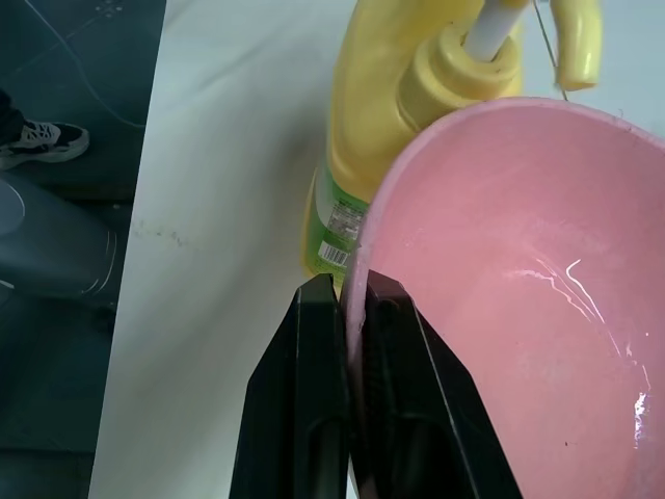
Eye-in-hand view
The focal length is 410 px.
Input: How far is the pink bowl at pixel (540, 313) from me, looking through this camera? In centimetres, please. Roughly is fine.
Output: The camera is 14 centimetres from the pink bowl at pixel (540, 313).
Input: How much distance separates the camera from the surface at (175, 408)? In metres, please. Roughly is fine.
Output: Roughly 0.22 metres.
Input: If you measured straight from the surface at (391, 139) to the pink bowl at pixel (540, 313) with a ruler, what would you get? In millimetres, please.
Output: ~82 millimetres
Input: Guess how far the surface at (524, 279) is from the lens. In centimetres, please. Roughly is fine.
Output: It's roughly 14 centimetres from the lens.
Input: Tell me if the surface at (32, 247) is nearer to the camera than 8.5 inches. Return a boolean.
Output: false
